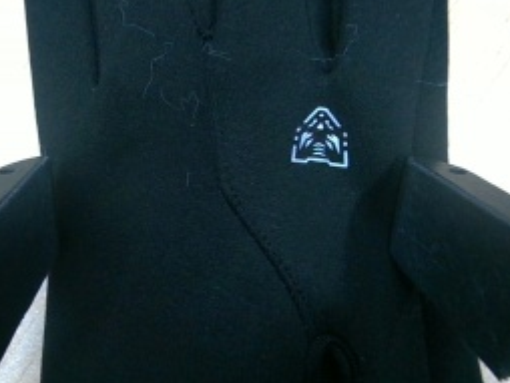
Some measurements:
Tap the glove at 239,67 on its side farthest from the small pale logo at 320,143. Does it scoot right or left as the camera sees it?
right
If a tracker's offset is estimated x minus true x (rightward positive), and it put the estimate on the small pale logo at 320,143 when the truth was the glove at 239,67, is the offset positive or negative?
positive
